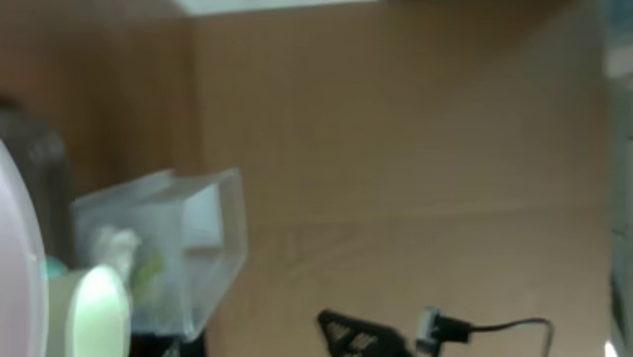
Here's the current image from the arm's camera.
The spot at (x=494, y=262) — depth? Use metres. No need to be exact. Depth: 1.03 m.
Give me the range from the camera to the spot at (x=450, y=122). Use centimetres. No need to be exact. The depth is 102 cm.
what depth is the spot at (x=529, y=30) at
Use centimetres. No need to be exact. Its depth is about 100 cm.
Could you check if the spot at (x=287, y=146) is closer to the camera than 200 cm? yes
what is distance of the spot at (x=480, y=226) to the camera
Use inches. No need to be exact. About 41 in from the camera.
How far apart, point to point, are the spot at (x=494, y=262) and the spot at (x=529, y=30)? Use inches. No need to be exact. It comes to 17 in.
